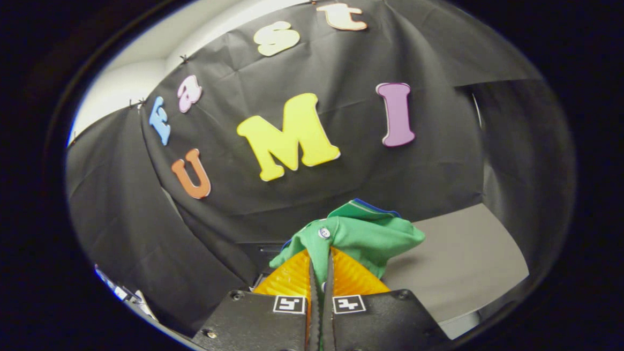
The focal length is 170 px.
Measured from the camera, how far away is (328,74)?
544 mm

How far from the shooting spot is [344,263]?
10.9cm

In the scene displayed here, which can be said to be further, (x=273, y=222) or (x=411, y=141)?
(x=273, y=222)

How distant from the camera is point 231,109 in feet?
2.148

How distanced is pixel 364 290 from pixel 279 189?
0.714 metres

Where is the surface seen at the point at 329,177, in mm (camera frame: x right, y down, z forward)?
(72, 7, 704)

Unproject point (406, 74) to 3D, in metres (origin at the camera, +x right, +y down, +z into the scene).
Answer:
(0.354, -0.459, 0.477)

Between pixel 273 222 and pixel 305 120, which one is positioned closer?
pixel 305 120

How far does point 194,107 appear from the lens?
2.193 ft

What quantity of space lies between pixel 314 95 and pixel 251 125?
0.957 ft

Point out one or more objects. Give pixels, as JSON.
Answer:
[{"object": "small white button", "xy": [323, 232]}, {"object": "clothes", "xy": [369, 234]}, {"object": "grey tabletop", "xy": [458, 258]}]

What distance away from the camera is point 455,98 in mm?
425

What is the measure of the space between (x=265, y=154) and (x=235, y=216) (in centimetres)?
45.8

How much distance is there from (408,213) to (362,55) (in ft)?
2.619

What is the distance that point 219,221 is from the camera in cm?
92.8

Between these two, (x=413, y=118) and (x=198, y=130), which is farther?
(x=198, y=130)

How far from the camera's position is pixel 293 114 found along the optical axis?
24.70 inches

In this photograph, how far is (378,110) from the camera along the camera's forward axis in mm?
567
